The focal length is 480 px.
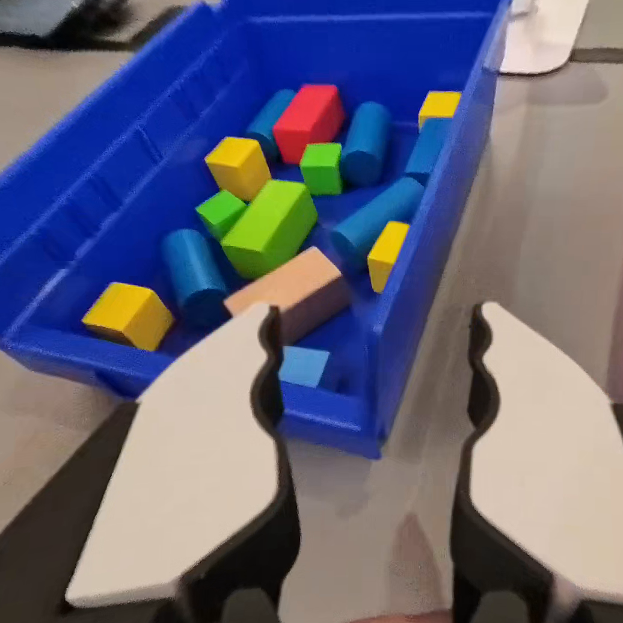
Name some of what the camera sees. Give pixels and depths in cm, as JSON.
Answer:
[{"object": "large green block", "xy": [269, 230], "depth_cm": 30.0}, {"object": "blue bin", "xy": [67, 202], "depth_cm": 28.9}, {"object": "red block", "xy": [307, 121], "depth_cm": 36.8}, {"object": "plain wooden block", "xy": [296, 292], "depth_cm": 26.3}]

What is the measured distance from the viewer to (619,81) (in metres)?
0.365

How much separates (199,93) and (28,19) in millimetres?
442

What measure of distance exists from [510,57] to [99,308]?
0.383 metres

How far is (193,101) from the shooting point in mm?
363

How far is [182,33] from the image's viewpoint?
349 mm

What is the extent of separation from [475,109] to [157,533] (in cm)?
24.2

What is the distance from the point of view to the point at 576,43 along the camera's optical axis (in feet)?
1.352

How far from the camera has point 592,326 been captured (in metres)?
0.238

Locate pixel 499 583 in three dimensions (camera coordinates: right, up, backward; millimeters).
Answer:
(28, -40, -64)

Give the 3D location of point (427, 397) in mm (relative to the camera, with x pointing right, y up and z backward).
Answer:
(61, -45, -238)

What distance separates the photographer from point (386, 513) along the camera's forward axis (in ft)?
0.683

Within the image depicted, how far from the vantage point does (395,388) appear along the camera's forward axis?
20.7 centimetres

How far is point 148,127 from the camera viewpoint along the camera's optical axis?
0.331m
